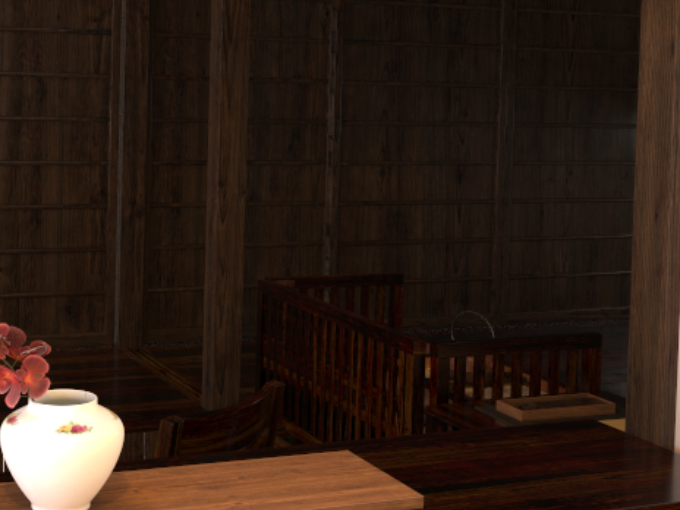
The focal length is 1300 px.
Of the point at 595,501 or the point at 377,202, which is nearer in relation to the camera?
the point at 595,501

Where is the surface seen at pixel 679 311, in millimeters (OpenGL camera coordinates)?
(647, -104, -2574)

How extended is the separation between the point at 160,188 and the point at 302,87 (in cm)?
84

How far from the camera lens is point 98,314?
5778mm

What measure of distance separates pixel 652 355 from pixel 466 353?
111cm

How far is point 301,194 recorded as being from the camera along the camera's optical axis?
242 inches

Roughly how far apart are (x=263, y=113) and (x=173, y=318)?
3.38 feet

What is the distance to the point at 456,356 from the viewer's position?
3664mm

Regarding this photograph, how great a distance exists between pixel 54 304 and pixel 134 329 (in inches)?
14.5

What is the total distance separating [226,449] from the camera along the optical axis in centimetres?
281

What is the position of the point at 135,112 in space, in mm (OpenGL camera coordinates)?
(-899, 627, -5649)

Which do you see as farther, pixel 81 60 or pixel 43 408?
pixel 81 60

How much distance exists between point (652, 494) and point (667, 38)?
2.79 ft

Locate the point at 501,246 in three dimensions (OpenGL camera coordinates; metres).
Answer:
(0.81, 0.05, -6.62)

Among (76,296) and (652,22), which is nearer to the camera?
(652,22)

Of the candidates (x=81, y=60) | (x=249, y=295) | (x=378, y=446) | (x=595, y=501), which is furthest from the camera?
(x=249, y=295)

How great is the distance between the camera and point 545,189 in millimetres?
6716

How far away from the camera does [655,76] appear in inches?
100

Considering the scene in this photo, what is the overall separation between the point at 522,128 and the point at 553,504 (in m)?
4.55

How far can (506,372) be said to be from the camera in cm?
432

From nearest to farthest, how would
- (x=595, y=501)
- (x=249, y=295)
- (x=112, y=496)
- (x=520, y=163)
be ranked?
(x=112, y=496)
(x=595, y=501)
(x=249, y=295)
(x=520, y=163)

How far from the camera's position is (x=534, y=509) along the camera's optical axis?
7.15 feet

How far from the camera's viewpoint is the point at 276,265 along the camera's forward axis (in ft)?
20.1
